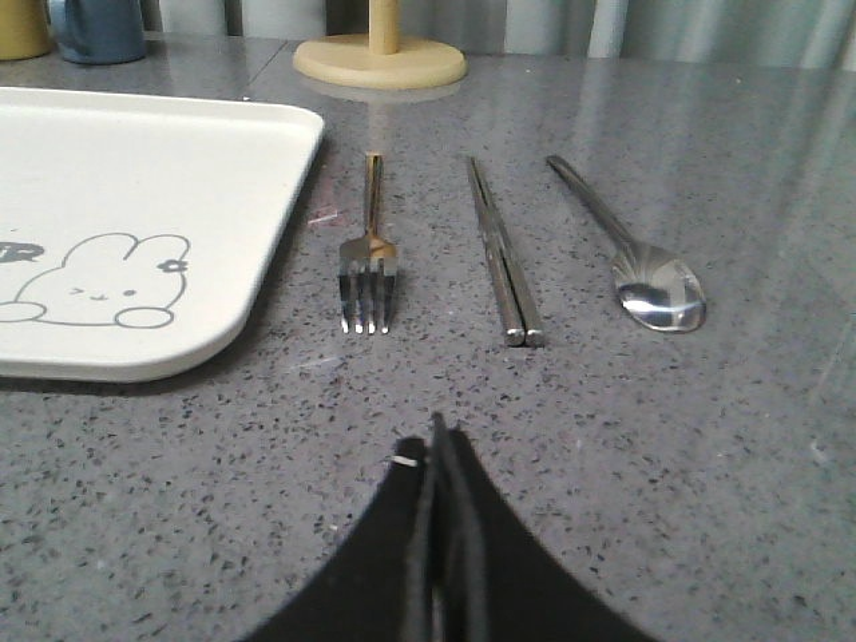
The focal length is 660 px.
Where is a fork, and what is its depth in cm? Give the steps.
Location: (367, 257)
Edge pixels: (343, 243), (392, 243)
Apparent size = 392 − 343 = 49 px
Actual size ≈ 2.1 cm
Depth = focal length × actual size / apparent size = 660 × 2.1 / 49 = 28.3 cm
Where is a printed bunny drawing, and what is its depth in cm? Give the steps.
Location: (114, 280)
Edge pixels: (36, 276), (184, 282)
Apparent size = √((184 − 36)² + (282 − 276)²) = 148 px
Actual size ≈ 5.7 cm
Depth = focal length × actual size / apparent size = 660 × 5.7 / 148 = 25.4 cm
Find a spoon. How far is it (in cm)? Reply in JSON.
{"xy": [658, 288], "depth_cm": 27.6}
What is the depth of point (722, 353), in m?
0.245
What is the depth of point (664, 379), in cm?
23.1
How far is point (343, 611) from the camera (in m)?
0.066
